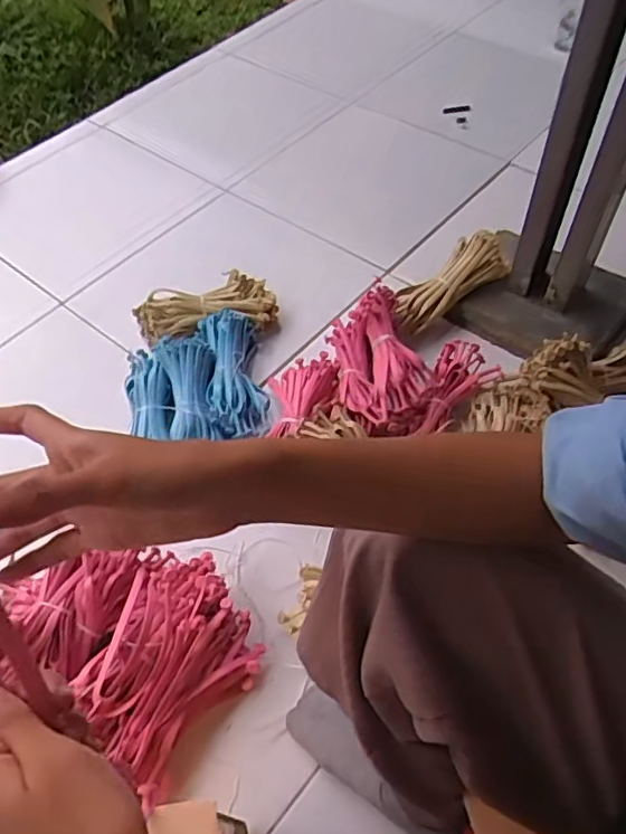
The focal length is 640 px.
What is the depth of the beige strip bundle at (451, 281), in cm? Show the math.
Edges: (396, 315), (503, 245)
Physical size: about 19.5 cm
Apparent size = sqrt((503 - 396)^2 + (315 - 245)^2) = 128 px
Distance from the camera = focal length * physical size / apparent size = 640 * 19.5 / 128 = 97.5 cm
